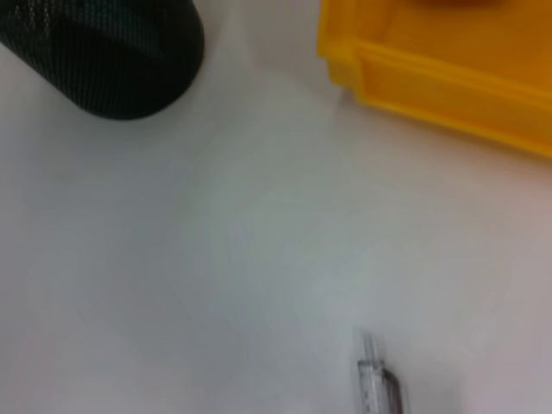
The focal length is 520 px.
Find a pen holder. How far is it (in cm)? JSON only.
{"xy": [103, 60], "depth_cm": 21.4}
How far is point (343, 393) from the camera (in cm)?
21.9
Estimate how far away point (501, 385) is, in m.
0.21
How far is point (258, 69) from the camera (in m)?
0.26
